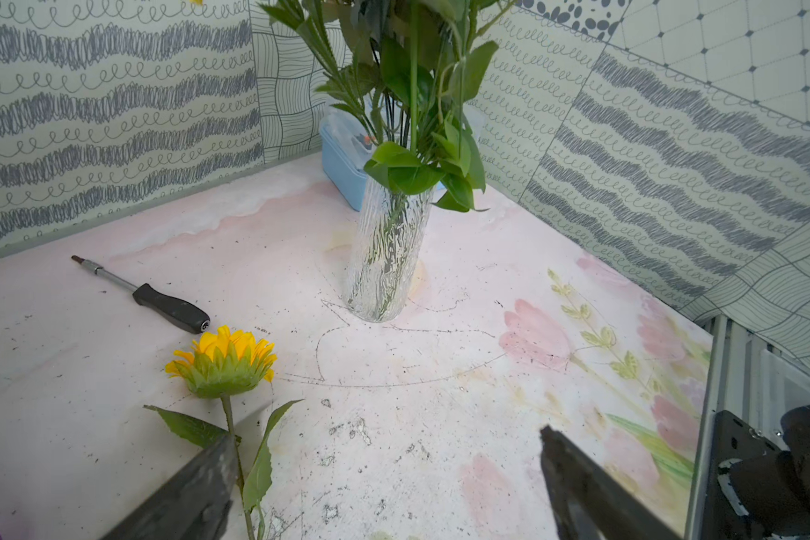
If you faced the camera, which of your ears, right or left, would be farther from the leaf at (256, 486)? left
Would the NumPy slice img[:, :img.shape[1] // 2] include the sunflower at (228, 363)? yes
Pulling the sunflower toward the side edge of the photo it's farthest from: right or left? right
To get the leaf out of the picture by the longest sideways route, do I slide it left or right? right
